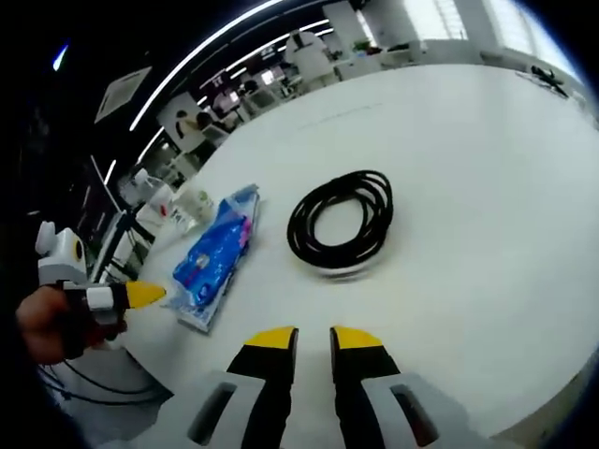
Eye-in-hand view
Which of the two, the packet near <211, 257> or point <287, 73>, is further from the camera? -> Point <287, 73>
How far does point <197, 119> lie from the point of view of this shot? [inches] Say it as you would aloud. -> Eighty-four inches
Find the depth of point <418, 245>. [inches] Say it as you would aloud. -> Six inches
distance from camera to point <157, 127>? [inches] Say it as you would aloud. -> One hundred eighteen inches
